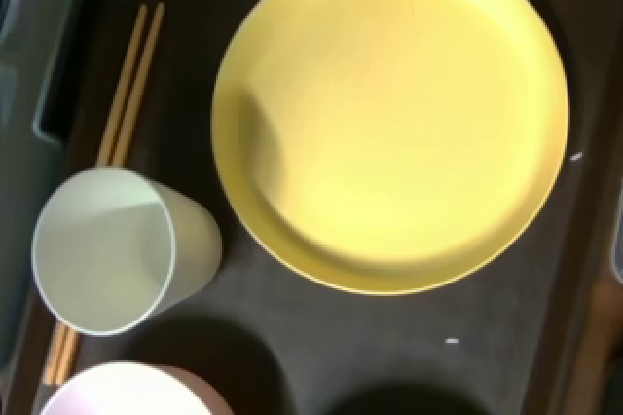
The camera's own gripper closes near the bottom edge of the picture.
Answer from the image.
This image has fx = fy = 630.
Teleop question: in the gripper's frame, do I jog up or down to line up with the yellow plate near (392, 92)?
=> Down
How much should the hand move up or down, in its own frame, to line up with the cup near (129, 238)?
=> 10.6cm down
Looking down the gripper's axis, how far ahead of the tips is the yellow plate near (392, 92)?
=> 26.2cm
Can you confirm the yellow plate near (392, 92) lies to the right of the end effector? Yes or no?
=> Yes
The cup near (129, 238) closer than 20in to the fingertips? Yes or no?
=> Yes
